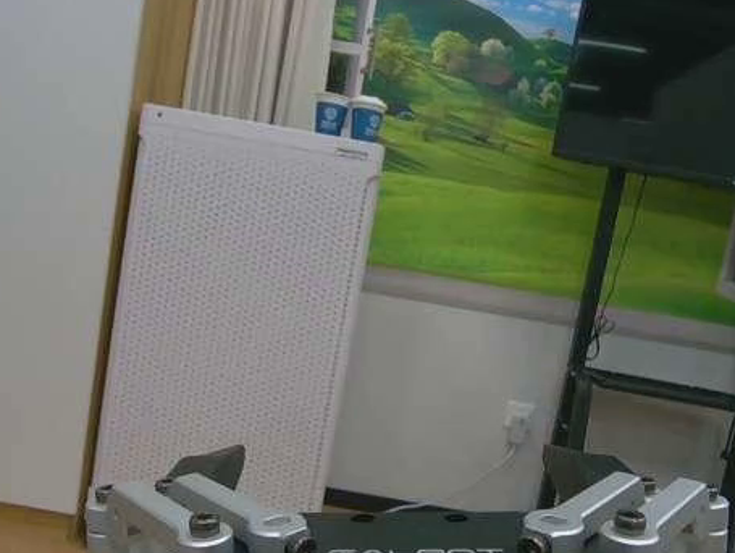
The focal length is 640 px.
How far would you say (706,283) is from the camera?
193.6 cm

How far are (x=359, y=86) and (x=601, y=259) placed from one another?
34.06 inches

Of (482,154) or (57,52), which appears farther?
(482,154)

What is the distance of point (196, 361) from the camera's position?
148.1cm

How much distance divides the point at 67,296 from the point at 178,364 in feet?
0.977

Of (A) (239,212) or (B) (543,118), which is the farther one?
(B) (543,118)

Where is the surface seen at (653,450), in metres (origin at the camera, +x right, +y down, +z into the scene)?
(0.895, 0.545, 1.964)

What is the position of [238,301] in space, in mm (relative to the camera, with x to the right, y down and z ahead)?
(-299, 59, 1472)

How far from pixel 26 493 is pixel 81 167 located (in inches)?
31.00

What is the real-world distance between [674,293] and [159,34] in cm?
161.4

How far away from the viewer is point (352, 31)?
6.280 feet

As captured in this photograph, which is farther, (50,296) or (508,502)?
(508,502)

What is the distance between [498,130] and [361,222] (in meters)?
0.693

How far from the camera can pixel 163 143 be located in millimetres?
1455

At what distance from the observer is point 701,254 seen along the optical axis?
1.932m

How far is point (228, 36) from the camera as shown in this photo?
1.770m

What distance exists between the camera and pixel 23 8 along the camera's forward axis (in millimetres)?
1424

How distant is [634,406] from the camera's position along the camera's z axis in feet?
6.424

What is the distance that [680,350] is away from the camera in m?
1.948

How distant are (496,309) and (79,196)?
1.196m

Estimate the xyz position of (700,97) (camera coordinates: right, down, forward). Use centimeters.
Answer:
(85.7, -45.9, 166.3)
